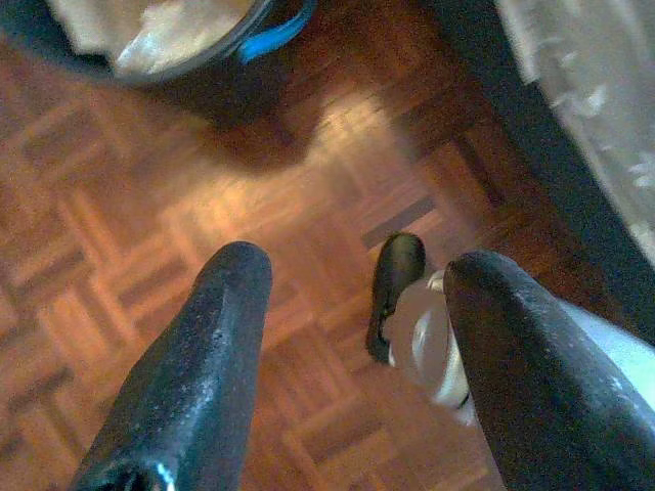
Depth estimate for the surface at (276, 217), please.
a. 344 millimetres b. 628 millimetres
b
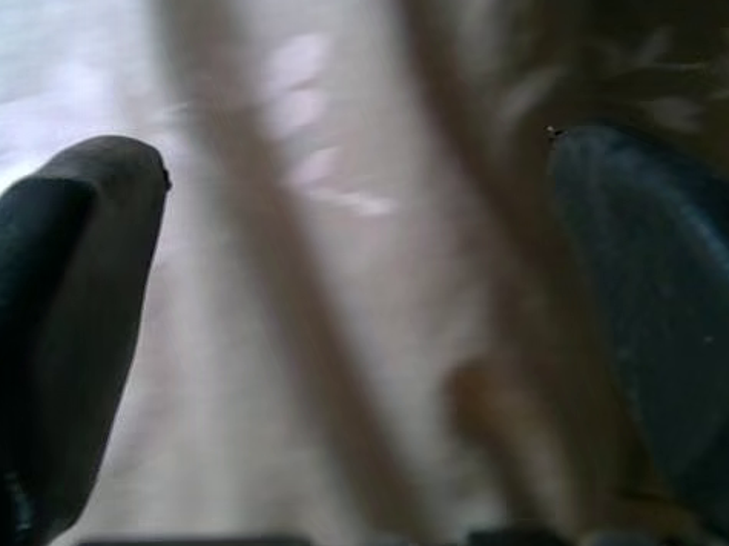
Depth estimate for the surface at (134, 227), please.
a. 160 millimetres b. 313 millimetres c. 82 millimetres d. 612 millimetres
c
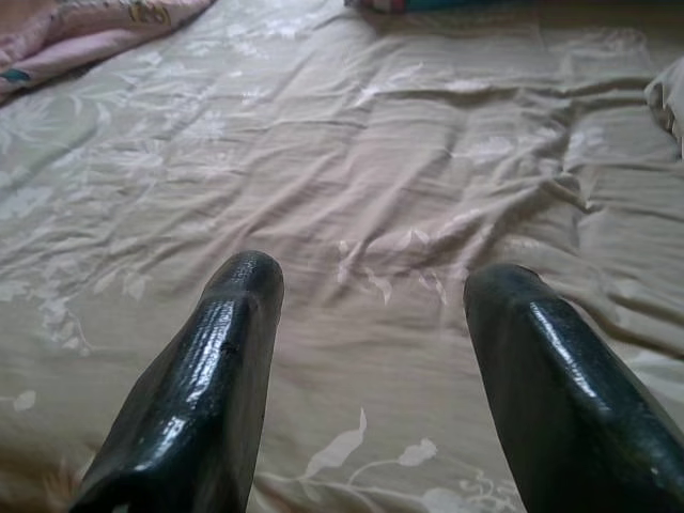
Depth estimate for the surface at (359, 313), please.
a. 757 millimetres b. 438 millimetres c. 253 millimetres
b
